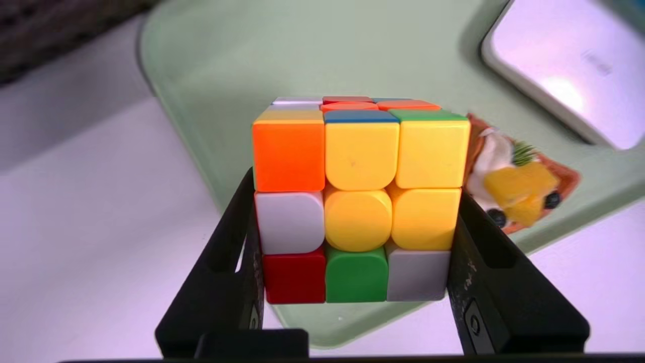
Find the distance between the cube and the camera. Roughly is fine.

Approximately 99 mm

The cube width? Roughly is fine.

Approximately 21 mm

